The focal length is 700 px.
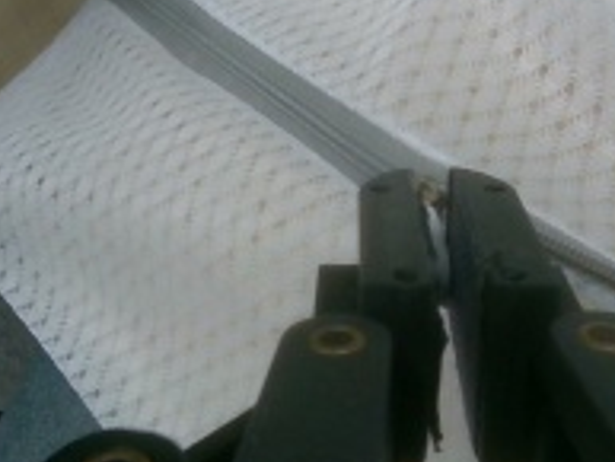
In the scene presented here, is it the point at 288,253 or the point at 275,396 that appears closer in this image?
the point at 275,396

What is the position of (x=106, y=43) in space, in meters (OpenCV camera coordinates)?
(-0.061, -0.058, 0.215)

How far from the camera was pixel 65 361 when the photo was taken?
7.60 inches

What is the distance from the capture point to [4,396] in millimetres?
1182

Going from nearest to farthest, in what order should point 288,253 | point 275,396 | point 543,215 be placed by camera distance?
point 275,396 < point 543,215 < point 288,253

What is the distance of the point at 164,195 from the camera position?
19.0 centimetres

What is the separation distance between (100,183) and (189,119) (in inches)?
1.19

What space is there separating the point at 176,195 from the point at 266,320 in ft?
0.14

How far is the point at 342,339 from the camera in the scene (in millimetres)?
72

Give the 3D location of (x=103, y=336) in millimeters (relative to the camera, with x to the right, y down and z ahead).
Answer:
(-53, 27, 191)

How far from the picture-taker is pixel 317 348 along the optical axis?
7.0cm

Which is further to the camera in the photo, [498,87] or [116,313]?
[116,313]

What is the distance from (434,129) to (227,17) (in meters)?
0.07

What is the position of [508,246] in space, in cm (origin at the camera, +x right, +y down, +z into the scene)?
(2.3, 0.2, 7.9)

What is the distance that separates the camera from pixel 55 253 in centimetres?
20.0

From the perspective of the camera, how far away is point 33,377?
0.875ft

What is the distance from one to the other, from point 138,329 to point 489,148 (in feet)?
0.33

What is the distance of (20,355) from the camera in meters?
1.18

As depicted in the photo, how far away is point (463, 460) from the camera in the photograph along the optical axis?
0.13m

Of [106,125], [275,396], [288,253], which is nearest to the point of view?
[275,396]

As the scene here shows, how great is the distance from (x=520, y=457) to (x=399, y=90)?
109mm

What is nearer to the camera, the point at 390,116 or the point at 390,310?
the point at 390,310

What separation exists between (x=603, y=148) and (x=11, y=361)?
3.940ft
